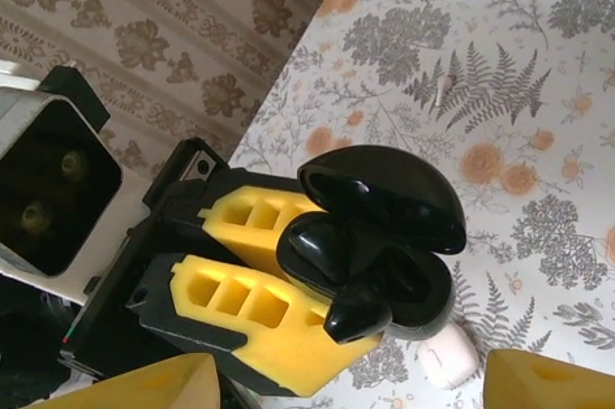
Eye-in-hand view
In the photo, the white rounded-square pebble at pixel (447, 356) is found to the right of the gripper.
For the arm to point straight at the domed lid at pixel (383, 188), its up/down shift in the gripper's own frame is 2 centimetres up.
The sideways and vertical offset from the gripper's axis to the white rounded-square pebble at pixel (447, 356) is 8 centimetres right and 22 centimetres down.
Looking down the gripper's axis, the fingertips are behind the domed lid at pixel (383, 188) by 4 centimetres.
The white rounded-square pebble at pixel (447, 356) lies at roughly 40 centimetres from the camera.
